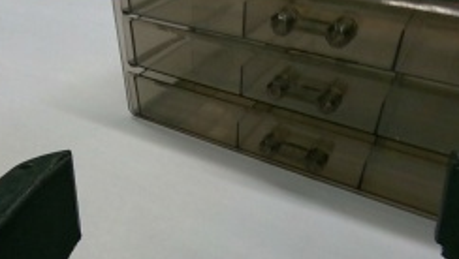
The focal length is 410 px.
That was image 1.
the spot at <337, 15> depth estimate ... 18 cm.
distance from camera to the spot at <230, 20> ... 20 cm.
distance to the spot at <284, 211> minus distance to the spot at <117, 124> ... -6 cm.
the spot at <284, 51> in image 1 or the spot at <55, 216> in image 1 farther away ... The spot at <284, 51> in image 1.
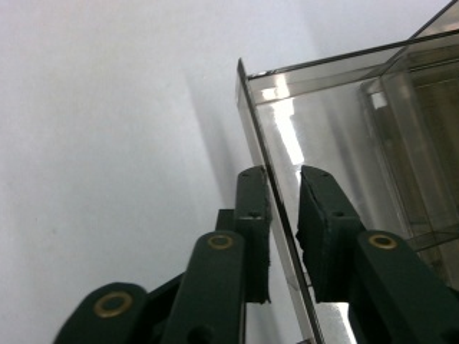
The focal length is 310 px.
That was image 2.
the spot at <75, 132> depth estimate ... 15 cm.
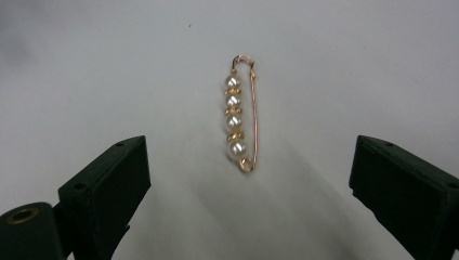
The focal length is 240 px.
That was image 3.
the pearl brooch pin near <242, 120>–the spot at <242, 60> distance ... 5 cm.
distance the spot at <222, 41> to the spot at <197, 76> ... 3 cm.
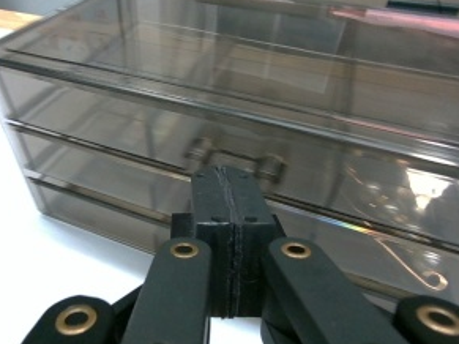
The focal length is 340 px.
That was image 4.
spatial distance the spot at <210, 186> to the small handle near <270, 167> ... 3 cm.
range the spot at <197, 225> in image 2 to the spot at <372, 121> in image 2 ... 11 cm.
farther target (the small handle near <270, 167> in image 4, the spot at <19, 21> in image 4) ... The spot at <19, 21> in image 4.
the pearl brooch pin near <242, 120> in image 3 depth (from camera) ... 14 cm.
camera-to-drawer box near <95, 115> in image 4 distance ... 14 cm.
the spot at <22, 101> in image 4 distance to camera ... 14 cm.
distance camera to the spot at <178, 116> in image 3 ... 14 cm.
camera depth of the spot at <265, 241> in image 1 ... 19 cm.
